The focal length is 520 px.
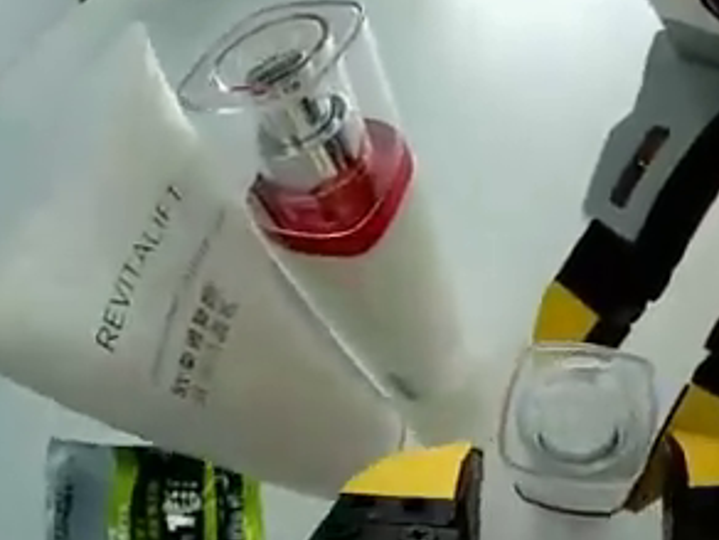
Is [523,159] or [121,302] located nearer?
[121,302]

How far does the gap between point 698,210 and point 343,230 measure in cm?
10.4

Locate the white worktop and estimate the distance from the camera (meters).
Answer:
(528, 33), 0.359 meters

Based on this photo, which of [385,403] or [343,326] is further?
[385,403]

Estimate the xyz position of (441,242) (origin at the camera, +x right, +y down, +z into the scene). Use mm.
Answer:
(43, -14, 271)

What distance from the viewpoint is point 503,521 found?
0.185m

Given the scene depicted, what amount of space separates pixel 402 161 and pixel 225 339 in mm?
64

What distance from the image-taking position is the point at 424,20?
1.346 ft

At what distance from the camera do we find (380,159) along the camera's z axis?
126mm

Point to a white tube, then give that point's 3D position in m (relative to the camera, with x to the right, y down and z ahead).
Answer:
(158, 292), at (-0.036, 0.005, 0.087)

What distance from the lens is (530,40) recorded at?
0.354 m

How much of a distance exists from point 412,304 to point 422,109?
0.721ft

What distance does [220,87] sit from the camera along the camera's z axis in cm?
10.2

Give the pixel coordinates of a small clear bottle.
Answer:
(579, 427)

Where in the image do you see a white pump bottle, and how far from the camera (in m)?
(331,193), 0.121 m

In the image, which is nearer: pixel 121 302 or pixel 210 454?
pixel 121 302

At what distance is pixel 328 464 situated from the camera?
0.137m

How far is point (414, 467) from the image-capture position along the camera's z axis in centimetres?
10.7

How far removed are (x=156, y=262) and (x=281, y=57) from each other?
49mm

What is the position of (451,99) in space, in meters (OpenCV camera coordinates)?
(0.060, -0.115, 0.336)

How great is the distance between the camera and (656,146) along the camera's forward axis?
126 millimetres
